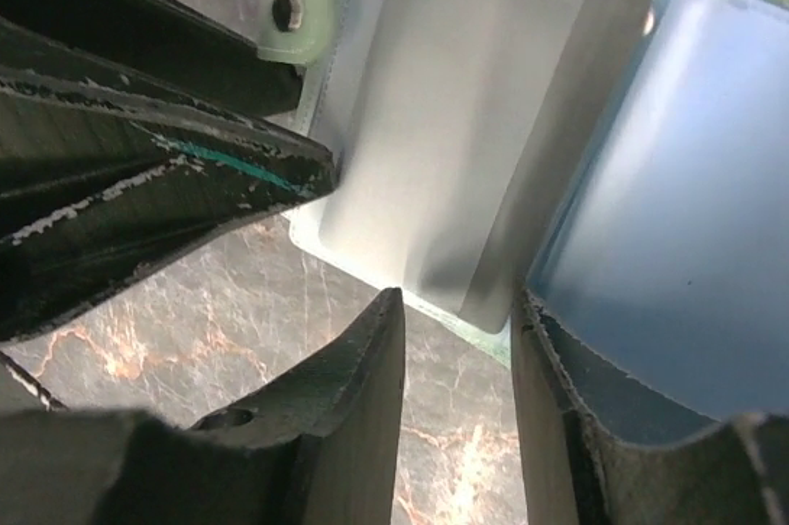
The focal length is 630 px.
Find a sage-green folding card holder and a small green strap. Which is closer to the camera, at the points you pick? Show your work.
Sage-green folding card holder: at (768, 180), depth ≈ 11.8 cm
Small green strap: at (294, 39), depth ≈ 14.8 cm
Compare the depths: 11.8 < 14.8
Closer to the camera: sage-green folding card holder
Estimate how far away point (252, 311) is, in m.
0.21
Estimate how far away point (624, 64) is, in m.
0.13
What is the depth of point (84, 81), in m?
0.10
